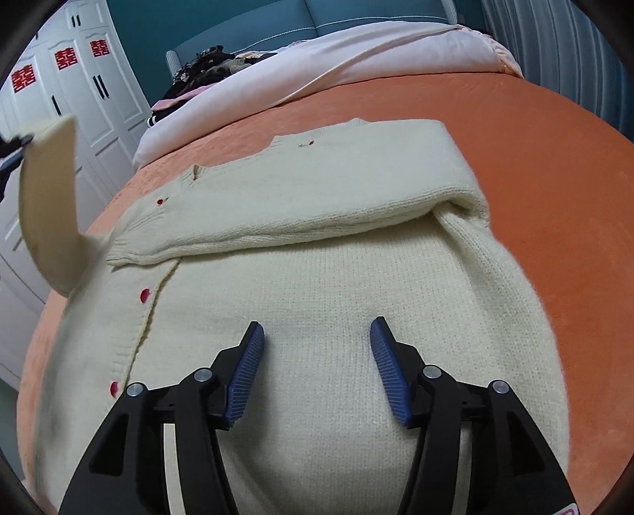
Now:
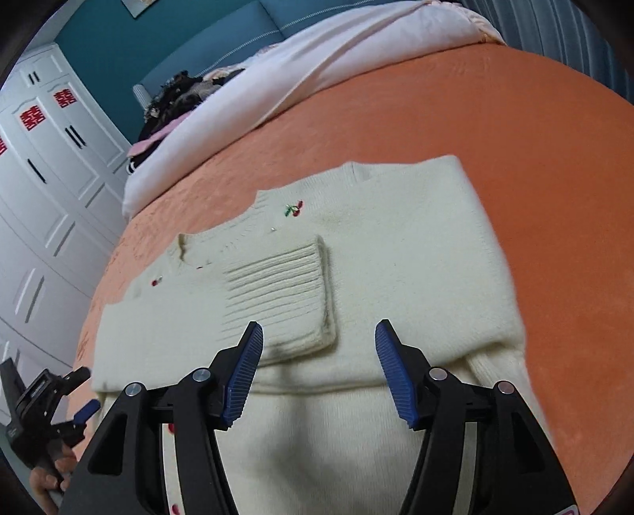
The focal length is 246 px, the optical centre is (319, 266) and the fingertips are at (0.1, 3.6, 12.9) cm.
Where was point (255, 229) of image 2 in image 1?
[269, 157]
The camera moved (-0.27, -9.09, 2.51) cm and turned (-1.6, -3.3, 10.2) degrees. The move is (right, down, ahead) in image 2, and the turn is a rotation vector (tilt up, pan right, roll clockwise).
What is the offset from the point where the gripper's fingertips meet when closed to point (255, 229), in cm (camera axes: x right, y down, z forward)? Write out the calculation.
Match in image 1: (269, 157)
Lens distortion: too large to triangulate
Depth by eye: about 25.5 cm
Right of the camera: about -6.8 cm
Down from the camera: about -4.0 cm
From the fingertips = (right, down, depth) - fingertips = (-6.8, -4.0, 25.5) - (0.1, 3.6, 12.9) = (-6.9, -7.6, 12.6) cm
Between the fingers? no
